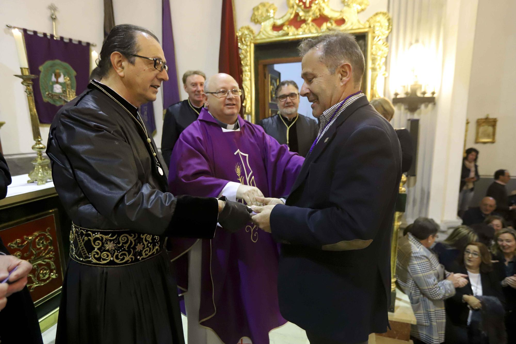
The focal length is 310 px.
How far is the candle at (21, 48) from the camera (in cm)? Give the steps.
Edges: (16, 28), (25, 68)
Real span: about 27.1 cm
Span in pixels = sqrt((25 - 16)^2 + (68 - 28)^2) = 41 px
Depth = focal length * real span / span in pixels = 310 * 27.1 / 41 = 204.9 cm
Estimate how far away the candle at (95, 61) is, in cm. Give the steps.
Edges: (93, 50), (93, 69)
Real span: about 32.1 cm
Span in pixels = 69 - 50 = 19 px
Depth = focal length * real span / span in pixels = 310 * 32.1 / 19 = 523.7 cm
